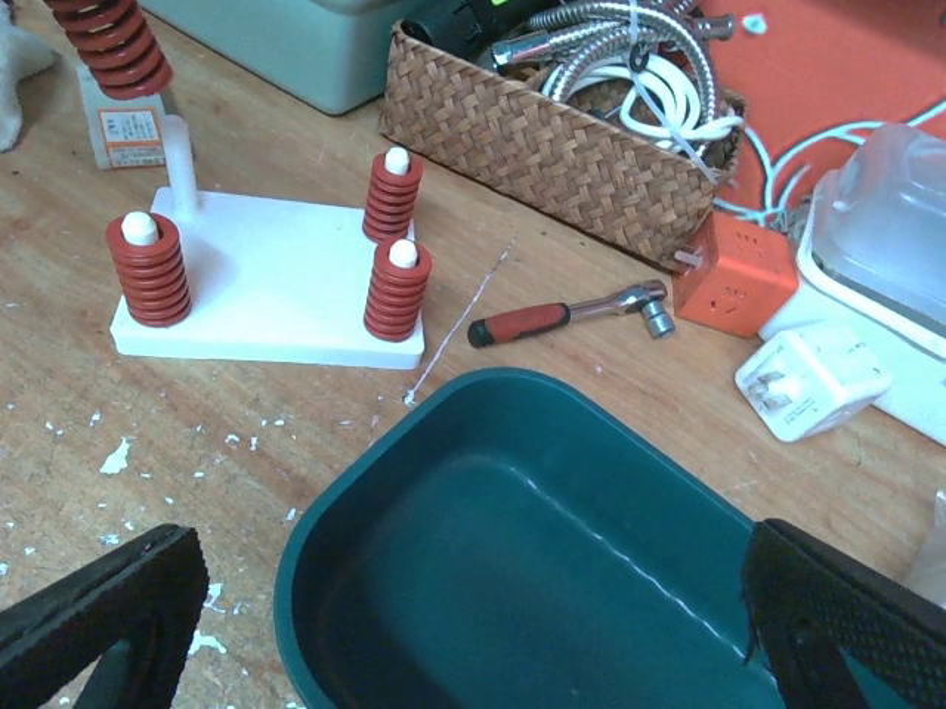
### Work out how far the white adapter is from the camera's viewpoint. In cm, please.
About 33.5 cm

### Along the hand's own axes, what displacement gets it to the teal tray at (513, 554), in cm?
Right by 1.8 cm, down by 13.7 cm, forward by 13.0 cm

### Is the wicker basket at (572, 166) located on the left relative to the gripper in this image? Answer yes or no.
No

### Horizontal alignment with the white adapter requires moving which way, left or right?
Right

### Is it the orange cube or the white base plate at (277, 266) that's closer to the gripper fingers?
The white base plate

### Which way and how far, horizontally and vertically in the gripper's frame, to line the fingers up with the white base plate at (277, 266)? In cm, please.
Left by 11.7 cm, down by 3.4 cm

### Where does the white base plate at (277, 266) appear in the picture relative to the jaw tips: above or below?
Above

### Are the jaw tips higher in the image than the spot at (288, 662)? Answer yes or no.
Yes

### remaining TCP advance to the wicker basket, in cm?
About 35.6 cm

